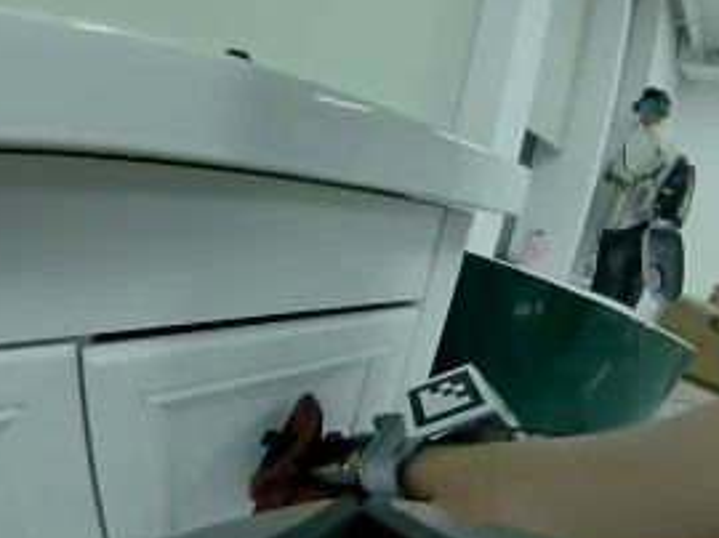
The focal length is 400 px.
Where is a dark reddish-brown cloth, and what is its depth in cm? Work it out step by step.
Location: (302, 443)
Edge pixels: (267, 454), (344, 454)
Span in the image = 344 - 267 = 77 px
Real span ≈ 6.3 cm
Distance = focal length × real span / span in the image = 400 × 6.3 / 77 = 32.7 cm
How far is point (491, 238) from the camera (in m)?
1.373
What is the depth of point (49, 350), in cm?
17.8
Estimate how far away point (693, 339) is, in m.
2.177
